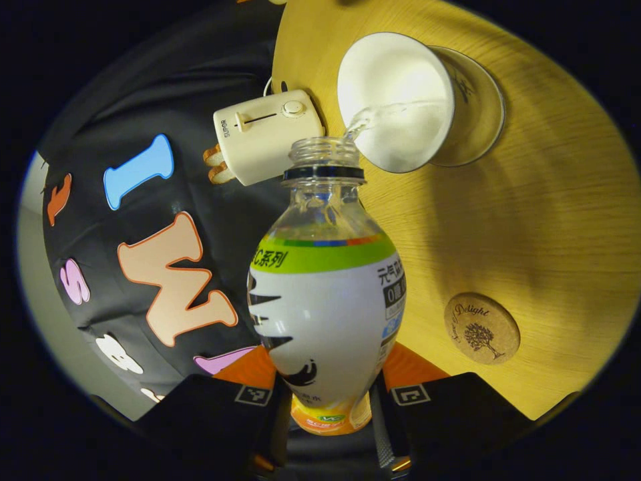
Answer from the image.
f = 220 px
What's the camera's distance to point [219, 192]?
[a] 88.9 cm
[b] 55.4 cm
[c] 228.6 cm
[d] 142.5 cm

[b]

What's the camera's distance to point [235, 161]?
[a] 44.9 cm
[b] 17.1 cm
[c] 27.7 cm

[c]

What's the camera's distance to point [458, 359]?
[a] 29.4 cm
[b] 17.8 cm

[b]

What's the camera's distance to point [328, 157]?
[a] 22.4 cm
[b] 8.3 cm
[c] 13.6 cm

[b]

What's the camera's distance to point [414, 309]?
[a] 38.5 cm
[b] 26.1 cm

[b]

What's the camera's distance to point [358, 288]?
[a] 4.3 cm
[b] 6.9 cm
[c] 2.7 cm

[b]

